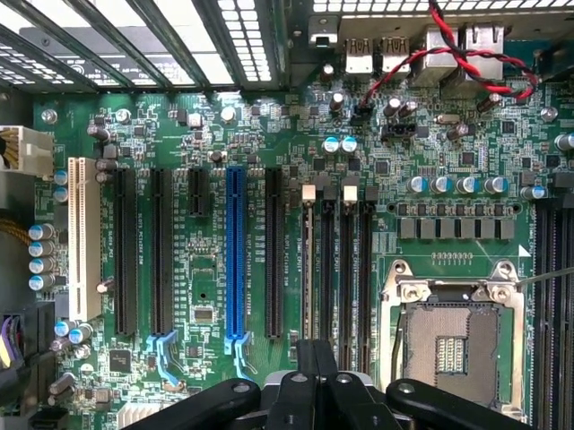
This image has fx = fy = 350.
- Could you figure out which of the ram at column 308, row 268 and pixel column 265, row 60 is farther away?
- the ram at column 308, row 268
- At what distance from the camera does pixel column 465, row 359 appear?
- 18.9 cm
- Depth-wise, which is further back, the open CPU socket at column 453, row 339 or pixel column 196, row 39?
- the open CPU socket at column 453, row 339
